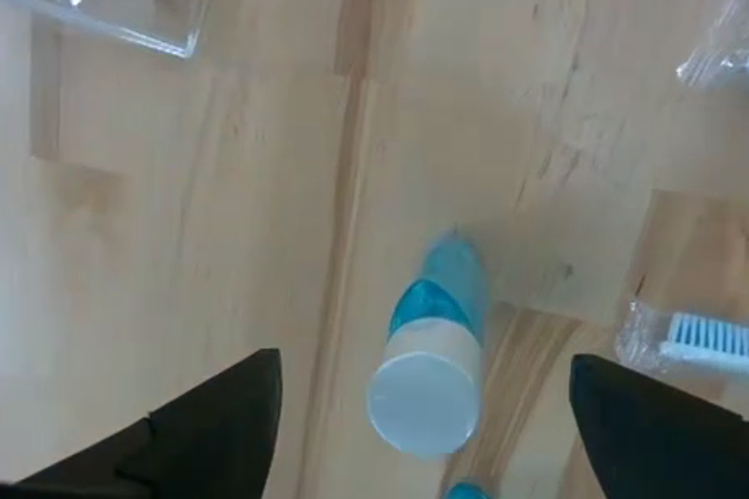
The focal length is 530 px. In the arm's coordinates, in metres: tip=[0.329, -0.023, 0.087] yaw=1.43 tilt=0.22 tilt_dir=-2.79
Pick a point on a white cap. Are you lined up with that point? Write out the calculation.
White cap: at (427, 383)
Going straight down, the gripper lands at: (427, 374)
Error right in the picture ≈ 0.000 m
Error up in the picture ≈ 0.000 m
Picture right, in the arm's axes = (cos(yaw), sin(yaw)) = (cos(1.43), sin(1.43)) = (0.140, 0.990)
Picture up, in the arm's axes = (-sin(yaw), cos(yaw)) = (-0.990, 0.140)
Move = error right · picture right + error up · picture up = 0.000 · (0.140, 0.990) + 0.000 · (-0.990, 0.140) = (0.000, 0.000) m
New position = tip + move = (0.329, -0.023) + (0.000, 0.000) = (0.329, -0.023) m
Distance to move = √(0.000² + 0.000²) = 0.000 m
Lined up (within 0.02 m)? 0.000 < 0.02, so yes
